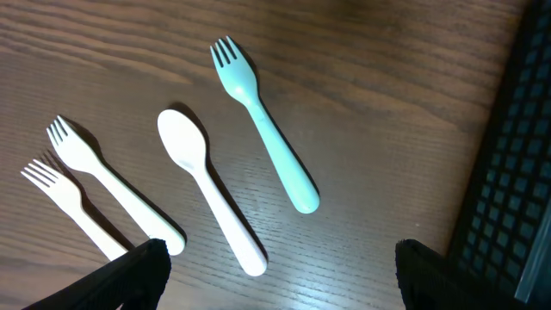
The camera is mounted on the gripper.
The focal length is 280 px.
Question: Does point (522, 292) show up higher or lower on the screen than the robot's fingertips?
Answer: Lower.

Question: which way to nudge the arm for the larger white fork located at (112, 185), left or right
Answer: Left.

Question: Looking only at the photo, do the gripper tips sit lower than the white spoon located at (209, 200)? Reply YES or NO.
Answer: YES.

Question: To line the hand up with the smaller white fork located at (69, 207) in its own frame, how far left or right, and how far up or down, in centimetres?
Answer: Left by 18.6 centimetres; down by 7.8 centimetres.

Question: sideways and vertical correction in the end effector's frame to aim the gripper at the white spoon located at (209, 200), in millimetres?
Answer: Left by 58 millimetres; down by 66 millimetres.

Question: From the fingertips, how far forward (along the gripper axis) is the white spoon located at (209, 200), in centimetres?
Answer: 12.6 centimetres.

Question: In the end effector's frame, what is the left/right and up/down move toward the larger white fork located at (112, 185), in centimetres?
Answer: Left by 14.5 centimetres; down by 5.9 centimetres.

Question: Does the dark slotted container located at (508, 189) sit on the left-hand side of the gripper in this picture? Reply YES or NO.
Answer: NO.

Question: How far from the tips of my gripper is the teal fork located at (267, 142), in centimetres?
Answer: 14.2 centimetres.

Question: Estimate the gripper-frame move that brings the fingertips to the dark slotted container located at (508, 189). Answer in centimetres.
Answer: Right by 15.9 centimetres; down by 3.3 centimetres; forward by 9.1 centimetres.

